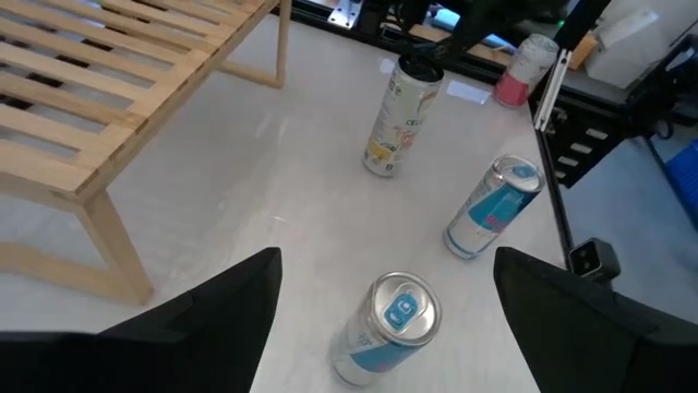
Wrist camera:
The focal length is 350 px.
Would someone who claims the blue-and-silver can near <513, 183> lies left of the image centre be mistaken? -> Yes
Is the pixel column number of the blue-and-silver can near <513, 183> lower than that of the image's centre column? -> No
